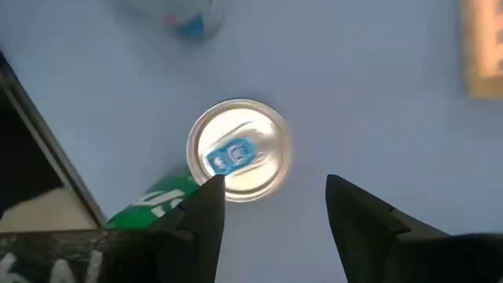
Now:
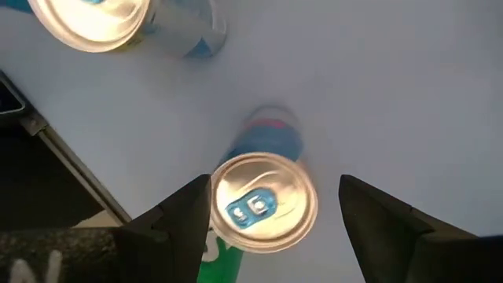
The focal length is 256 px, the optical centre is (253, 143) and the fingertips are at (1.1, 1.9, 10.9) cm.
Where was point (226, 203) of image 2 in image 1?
[208, 151]
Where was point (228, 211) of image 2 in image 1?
[208, 159]
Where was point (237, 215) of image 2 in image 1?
[216, 164]
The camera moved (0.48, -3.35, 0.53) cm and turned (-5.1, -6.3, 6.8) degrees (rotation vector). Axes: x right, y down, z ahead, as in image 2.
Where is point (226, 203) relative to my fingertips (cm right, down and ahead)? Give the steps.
In image 1: (208, 151)
Lens distortion: small
Without the rotation = (208, 151) rotated by (5.1, 6.3, -6.8) degrees = (236, 132)
Shift in y = 132 - 203 = -71 px
Pixels from centre = 132 - 143 = -11 px
Depth = (focal length * move down - pixels from centre * move ahead) / shift = (256 * (-3.35) - (-11) * 0.53) / (-71) = (-857.6 - (-5.83)) / (-71) = -851.77 / (-71) = 12.0 cm
Right of the camera = (x - centre x) * depth / focal length = (226 - 253) * 12.0 / 256 = -1.3 cm
Down from the camera = (y - centre y) * depth / focal length = (203 - 143) * 12.0 / 256 = 2.8 cm
From the fingertips = (right, down, depth) - fingertips = (-1.3, 2.8, 12.0) - (1.1, 1.9, 10.9) = (-2.4, 0.9, 1.1) cm
Would closing now pinch that exact spot? maybe
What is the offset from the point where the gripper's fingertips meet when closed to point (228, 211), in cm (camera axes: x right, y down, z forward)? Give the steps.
In image 1: (208, 159)
Lens distortion: small
Without the rotation = (208, 159) rotated by (5.1, 6.3, -6.8) degrees = (237, 140)
Shift in y = 140 - 211 = -71 px
Pixels from centre = 140 - 143 = -3 px
Depth = (focal length * move down - pixels from centre * move ahead) / shift = (256 * (-3.35) - (-3) * 0.53) / (-71) = (-857.6 - (-1.59)) / (-71) = -856.01 / (-71) = 12.1 cm
Right of the camera = (x - centre x) * depth / focal length = (228 - 253) * 12.1 / 256 = -1.2 cm
Down from the camera = (y - centre y) * depth / focal length = (211 - 143) * 12.1 / 256 = 3.2 cm
From the fingertips = (right, down, depth) - fingertips = (-1.2, 3.2, 12.1) - (1.1, 1.9, 10.9) = (-2.3, 1.3, 1.2) cm
Would closing now pinch that exact spot? maybe
